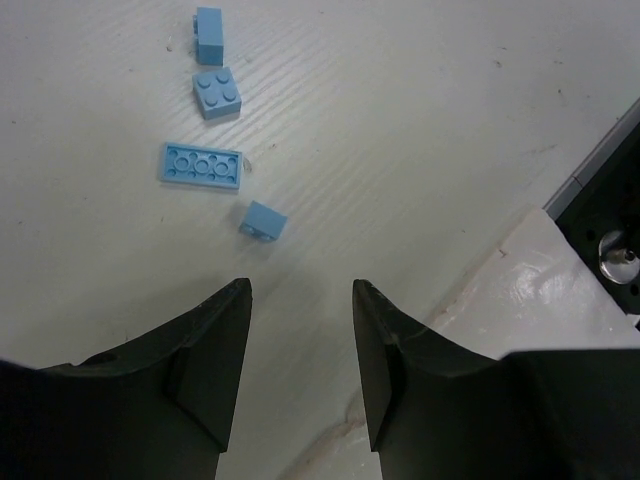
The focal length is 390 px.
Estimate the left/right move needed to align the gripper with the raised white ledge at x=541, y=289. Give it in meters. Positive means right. 0.119
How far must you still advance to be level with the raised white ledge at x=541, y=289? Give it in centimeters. 2.6
